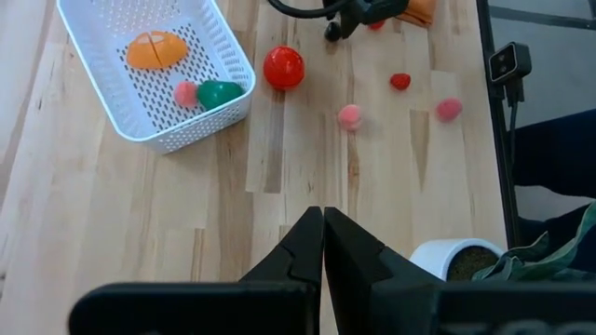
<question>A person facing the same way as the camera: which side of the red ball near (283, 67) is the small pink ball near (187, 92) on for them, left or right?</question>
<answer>left</answer>
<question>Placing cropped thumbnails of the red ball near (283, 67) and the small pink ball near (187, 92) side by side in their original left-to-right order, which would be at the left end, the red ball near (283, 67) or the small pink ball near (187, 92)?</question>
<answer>the small pink ball</answer>
